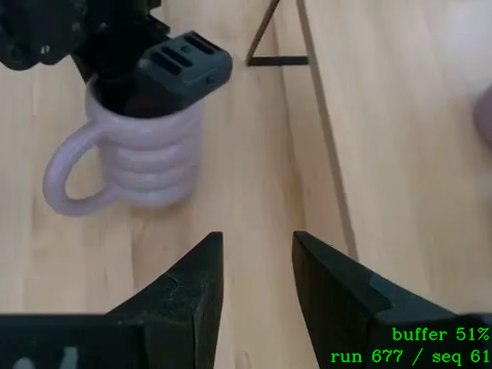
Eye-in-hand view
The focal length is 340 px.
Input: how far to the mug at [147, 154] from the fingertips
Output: 5.9 inches
